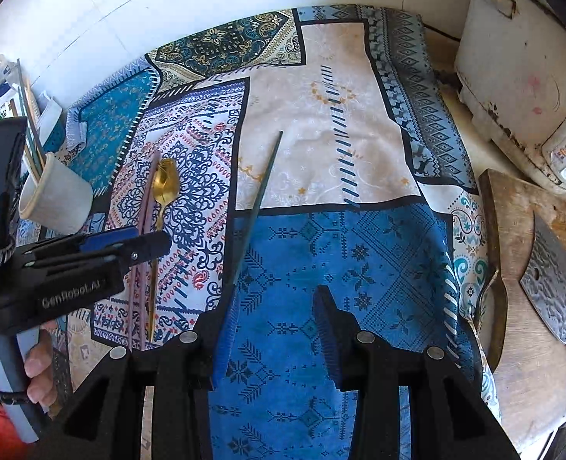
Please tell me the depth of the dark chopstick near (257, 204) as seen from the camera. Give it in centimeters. It's about 20.3 cm away.
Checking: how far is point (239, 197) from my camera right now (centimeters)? Estimated at 21.0 cm.
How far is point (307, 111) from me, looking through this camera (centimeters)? Estimated at 23.1 cm.
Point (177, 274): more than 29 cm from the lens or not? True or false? False.
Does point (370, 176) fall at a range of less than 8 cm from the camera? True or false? False.
